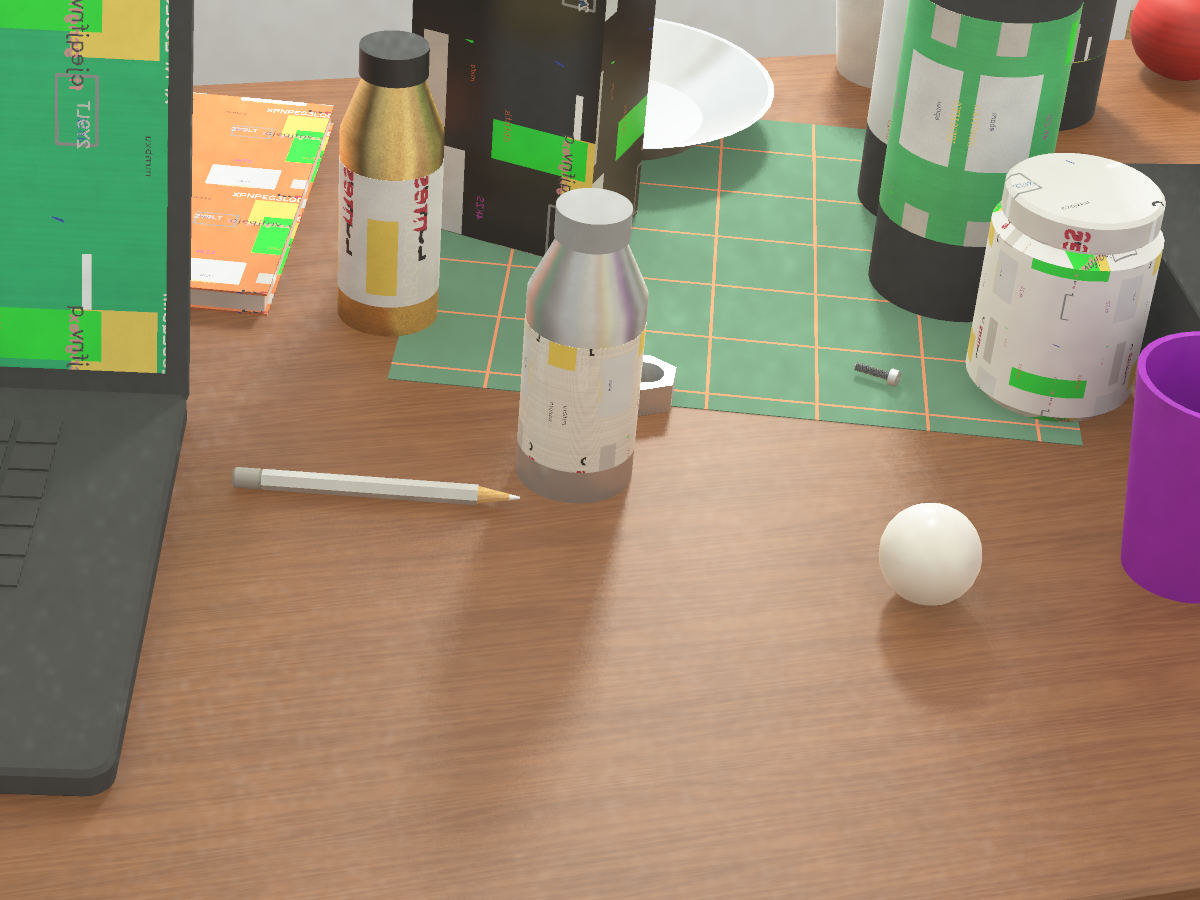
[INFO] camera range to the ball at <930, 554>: 36.5 inches
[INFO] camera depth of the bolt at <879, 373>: 42.7 inches
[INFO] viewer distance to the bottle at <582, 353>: 37.6 inches
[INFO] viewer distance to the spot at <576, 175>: 44.5 inches
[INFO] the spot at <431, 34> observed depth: 44.2 inches
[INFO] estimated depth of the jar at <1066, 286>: 40.5 inches
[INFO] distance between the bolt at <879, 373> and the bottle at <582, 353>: 7.3 inches
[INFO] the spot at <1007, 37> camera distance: 41.7 inches
